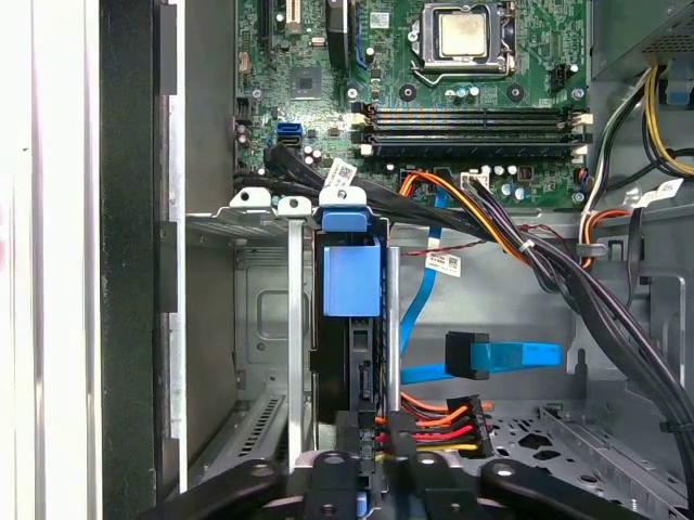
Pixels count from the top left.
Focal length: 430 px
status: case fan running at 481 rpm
What's the depth to the point near (x=352, y=326) (millimetres)? Just the number.
166
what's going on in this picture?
it's a view into an open computer case, with a green motherboard at the top, bundles of cables, a metal drive bay area with blue plastic parts, and a black gripper reaching in from the bottom.
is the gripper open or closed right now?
it looks closed or nearly closed, with its black fingers close together around the blue-topped part, though it's hard to be sure.
Tell me the distance between the camera and the surface at (x=651, y=202). (in millimetres) Just the number.
232
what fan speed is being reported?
481 rpm
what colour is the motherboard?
it's green.
